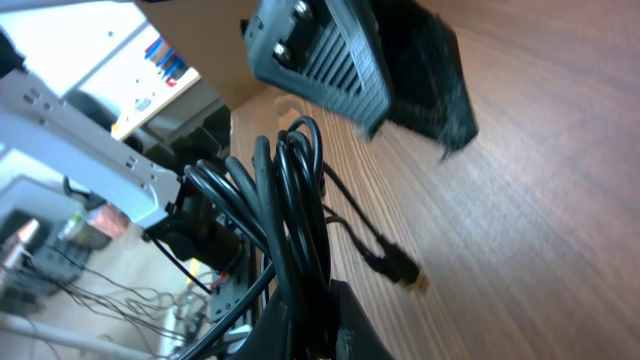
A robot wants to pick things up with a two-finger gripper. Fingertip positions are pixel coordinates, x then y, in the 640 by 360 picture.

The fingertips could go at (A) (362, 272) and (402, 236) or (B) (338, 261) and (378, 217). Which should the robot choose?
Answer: A

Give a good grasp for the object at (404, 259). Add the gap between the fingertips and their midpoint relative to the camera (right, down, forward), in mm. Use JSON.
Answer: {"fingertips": [[362, 270], [399, 236]], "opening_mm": 60, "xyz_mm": [75, 87, 380]}

